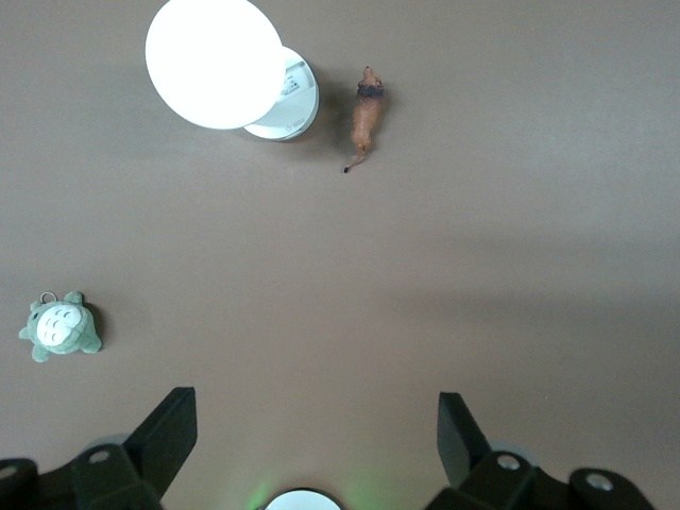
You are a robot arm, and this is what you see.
**How much distance lies between the spot at pixel x=561, y=379 and the grey-green plush at x=62, y=329, point to point? Roughly is fine. Answer in a sentence.**
The segment joining the spot at pixel x=561, y=379 and the grey-green plush at x=62, y=329 has a length of 75 centimetres.

**What is the Euclidean distance between the spot at pixel x=355, y=103 and the spot at pixel x=454, y=218? Roughly is fine. Answer in a sentence.**
distance from the spot at pixel x=355, y=103 to the spot at pixel x=454, y=218 is roughly 21 centimetres

**Along the viewing direction, how far away is the grey-green plush at x=62, y=329? Roughly is fine. Answer in a sentence.**
From the look of it, the grey-green plush at x=62, y=329 is 58 centimetres from the camera.

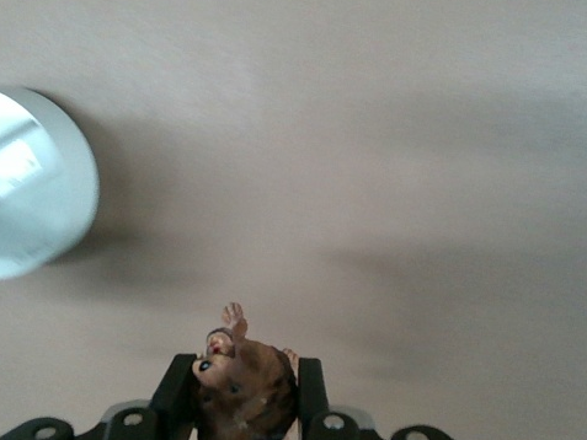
**How much distance lies between the lion statue at x=241, y=388 and the spot at pixel x=448, y=234, point to point? Roughly is fine. Answer in a sentence.**
The segment joining the lion statue at x=241, y=388 and the spot at pixel x=448, y=234 has a length of 20 centimetres.

**What is the Euclidean distance between the spot at pixel x=580, y=375 and the spot at pixel x=293, y=184? Roughly is fine. Answer in a sentence.**
distance from the spot at pixel x=580, y=375 to the spot at pixel x=293, y=184 is roughly 22 centimetres

**Along the viewing direction, how far away is the lion statue at x=241, y=388? Roughly is fine. Answer in a sentence.**
From the look of it, the lion statue at x=241, y=388 is 13 centimetres from the camera.

